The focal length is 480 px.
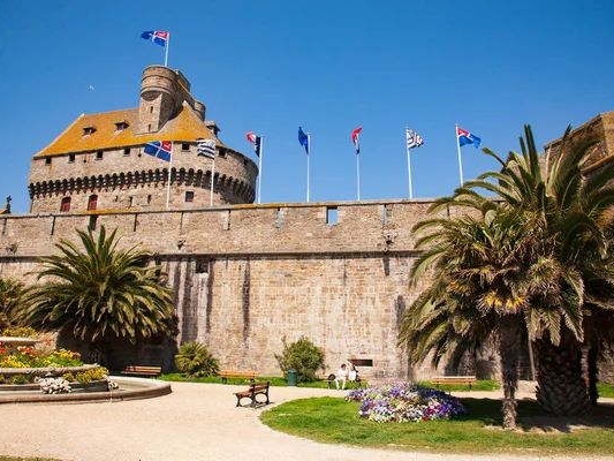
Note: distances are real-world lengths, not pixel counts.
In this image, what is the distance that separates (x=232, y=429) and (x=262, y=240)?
11.1 m

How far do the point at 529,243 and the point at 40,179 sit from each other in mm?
35267

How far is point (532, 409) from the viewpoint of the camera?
10.7m

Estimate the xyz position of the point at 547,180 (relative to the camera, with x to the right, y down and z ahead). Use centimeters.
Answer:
(520, -108, 1048)

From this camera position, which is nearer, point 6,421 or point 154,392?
point 6,421

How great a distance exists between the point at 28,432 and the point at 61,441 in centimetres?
89

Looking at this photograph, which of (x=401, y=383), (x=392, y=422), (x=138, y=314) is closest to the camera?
(x=392, y=422)

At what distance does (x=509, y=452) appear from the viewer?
719 centimetres

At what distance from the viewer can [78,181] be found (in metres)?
34.0

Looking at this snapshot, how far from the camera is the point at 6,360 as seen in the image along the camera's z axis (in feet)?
38.8

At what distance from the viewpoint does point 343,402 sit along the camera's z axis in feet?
40.0

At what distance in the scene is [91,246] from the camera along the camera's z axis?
18.3 m

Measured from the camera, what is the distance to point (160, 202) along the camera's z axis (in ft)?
106

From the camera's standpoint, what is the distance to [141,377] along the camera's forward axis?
59.2 ft

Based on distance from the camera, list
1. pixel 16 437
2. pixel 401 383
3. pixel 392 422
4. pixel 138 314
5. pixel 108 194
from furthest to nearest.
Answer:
pixel 108 194
pixel 138 314
pixel 401 383
pixel 392 422
pixel 16 437

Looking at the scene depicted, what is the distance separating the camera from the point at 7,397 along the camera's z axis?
1030cm

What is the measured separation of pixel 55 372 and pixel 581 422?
37.8 ft

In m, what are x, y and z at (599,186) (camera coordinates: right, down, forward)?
(5.75, -0.87, 9.55)

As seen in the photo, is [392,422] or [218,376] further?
[218,376]

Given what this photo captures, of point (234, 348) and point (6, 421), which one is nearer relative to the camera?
point (6, 421)

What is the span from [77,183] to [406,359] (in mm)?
27191

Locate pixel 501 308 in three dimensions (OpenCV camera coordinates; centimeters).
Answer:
(355, 142, 884)

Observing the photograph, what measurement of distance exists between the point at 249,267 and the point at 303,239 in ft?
8.07
